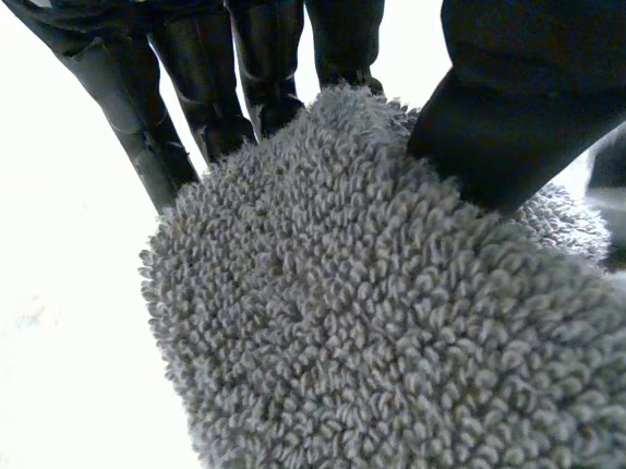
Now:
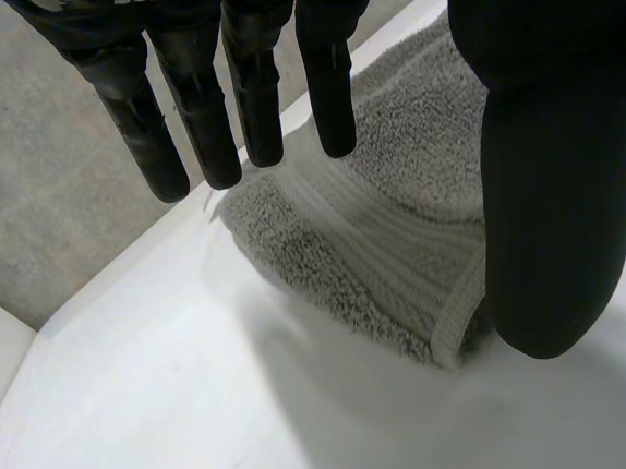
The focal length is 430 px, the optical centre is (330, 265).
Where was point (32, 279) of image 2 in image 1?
out of view
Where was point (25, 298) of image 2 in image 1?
out of view
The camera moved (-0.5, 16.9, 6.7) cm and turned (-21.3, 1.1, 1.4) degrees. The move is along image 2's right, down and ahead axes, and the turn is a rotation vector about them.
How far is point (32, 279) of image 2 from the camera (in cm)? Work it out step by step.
Same point in image 1: out of view, so can't triangulate
Depth by eye ≈ 58.6 cm
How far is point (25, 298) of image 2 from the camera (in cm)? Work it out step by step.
Same point in image 1: out of view, so can't triangulate
Depth by eye ≈ 58.8 cm
